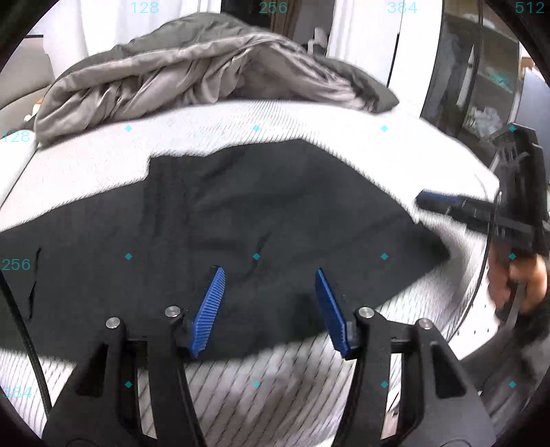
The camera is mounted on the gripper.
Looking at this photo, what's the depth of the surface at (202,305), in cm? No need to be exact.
8
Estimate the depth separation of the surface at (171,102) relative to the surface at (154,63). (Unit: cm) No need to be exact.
12
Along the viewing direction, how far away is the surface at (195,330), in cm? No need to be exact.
6
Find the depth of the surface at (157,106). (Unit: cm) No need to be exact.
49
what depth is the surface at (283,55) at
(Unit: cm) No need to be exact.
53
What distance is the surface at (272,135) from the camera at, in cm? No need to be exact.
44
